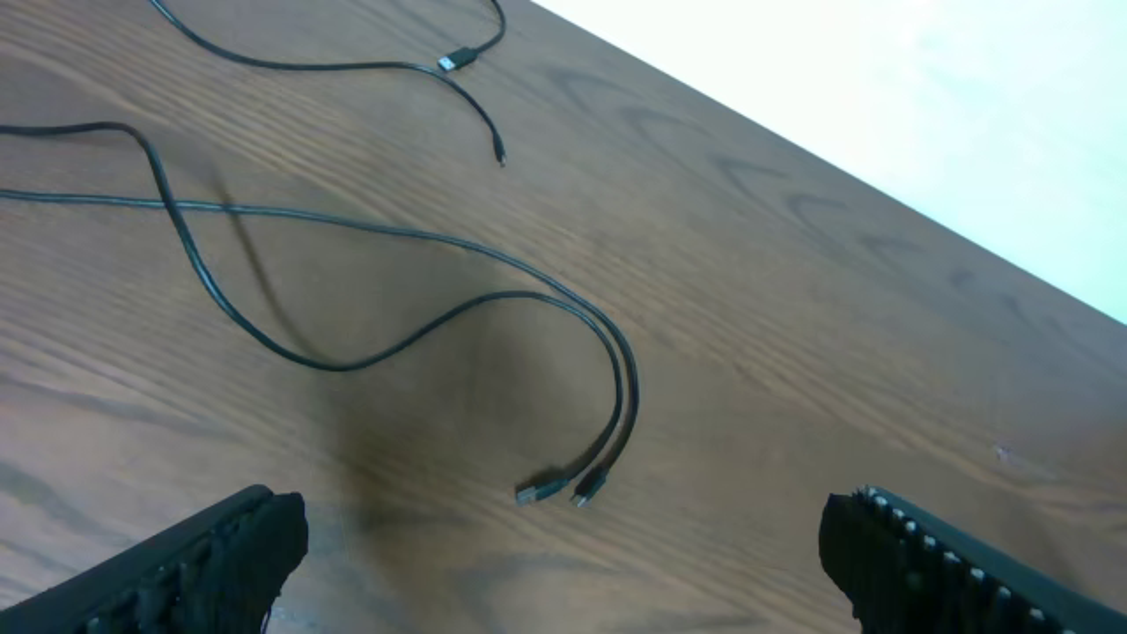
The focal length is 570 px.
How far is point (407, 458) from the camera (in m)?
0.36
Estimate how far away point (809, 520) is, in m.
0.45
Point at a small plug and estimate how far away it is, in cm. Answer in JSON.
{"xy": [546, 483], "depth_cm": 38.1}
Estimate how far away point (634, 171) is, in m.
0.56
